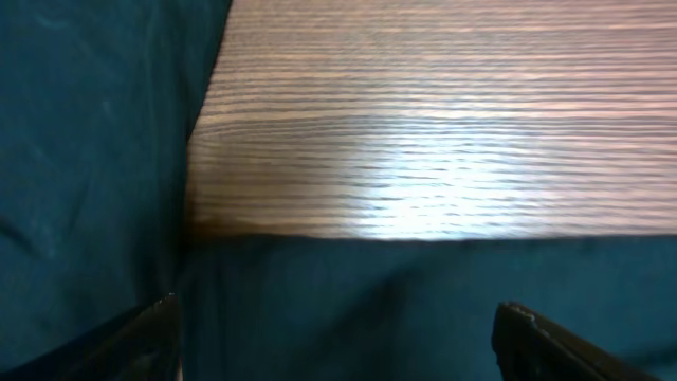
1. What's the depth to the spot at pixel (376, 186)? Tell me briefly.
The spot at pixel (376, 186) appears at a camera distance of 15.9 centimetres.
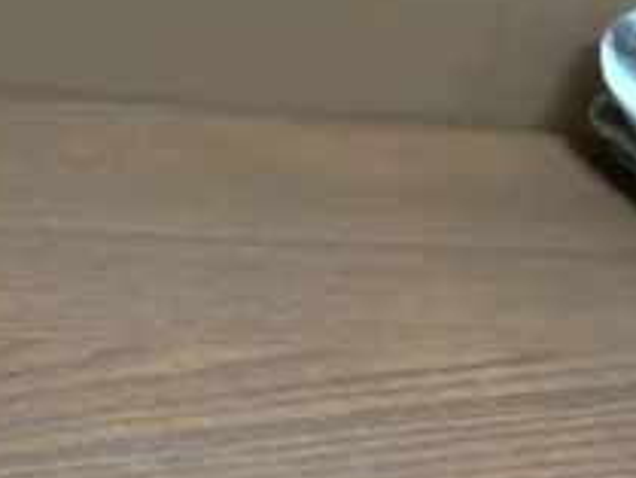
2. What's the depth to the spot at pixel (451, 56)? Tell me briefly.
The spot at pixel (451, 56) appears at a camera distance of 67.0 centimetres.
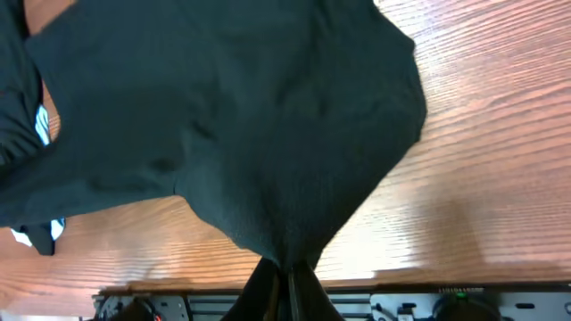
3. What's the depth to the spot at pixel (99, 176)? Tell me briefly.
The spot at pixel (99, 176) appears at a camera distance of 48.4 centimetres.
